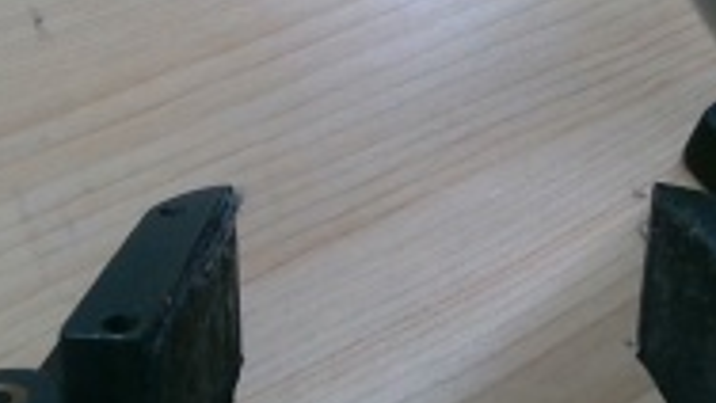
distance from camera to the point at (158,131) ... 21.6 centimeters
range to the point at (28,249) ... 19.3 centimeters
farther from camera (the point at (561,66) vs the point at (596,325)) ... The point at (561,66)
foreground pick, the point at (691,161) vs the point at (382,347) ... The point at (382,347)
